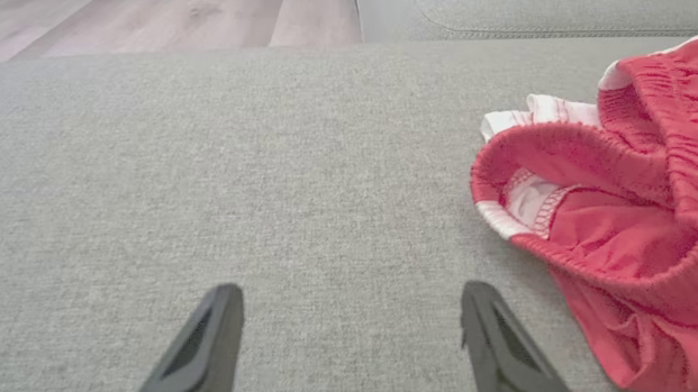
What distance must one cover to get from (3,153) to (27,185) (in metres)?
0.04

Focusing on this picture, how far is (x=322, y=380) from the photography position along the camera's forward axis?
16.2 cm

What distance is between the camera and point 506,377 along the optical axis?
79mm

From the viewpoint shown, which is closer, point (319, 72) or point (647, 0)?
point (319, 72)

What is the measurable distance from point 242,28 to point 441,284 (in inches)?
67.80

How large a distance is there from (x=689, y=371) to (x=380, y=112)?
197 millimetres

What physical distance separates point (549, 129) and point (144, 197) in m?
0.17

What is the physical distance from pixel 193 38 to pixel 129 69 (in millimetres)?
1383

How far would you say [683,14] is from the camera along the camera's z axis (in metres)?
0.62

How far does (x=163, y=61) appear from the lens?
403 mm

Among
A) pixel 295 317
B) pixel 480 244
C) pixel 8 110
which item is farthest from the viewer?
pixel 8 110

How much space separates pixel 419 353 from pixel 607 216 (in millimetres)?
82

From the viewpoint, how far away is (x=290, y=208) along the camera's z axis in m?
0.23

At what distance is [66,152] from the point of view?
27.9 centimetres

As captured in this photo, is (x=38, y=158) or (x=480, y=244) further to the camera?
(x=38, y=158)

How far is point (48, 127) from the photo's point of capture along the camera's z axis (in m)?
0.31

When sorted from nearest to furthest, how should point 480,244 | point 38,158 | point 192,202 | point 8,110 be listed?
point 480,244
point 192,202
point 38,158
point 8,110

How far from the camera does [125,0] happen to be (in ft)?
6.92

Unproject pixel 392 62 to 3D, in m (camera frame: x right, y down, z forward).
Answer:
(0.029, -0.088, 0.378)

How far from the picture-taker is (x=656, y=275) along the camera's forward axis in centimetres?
15.5

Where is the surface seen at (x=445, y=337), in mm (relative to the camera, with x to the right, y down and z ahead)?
(31, 46, 174)

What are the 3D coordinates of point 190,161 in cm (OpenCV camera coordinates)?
(-7.5, -1.6, 26.5)

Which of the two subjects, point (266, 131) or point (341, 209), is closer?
point (341, 209)
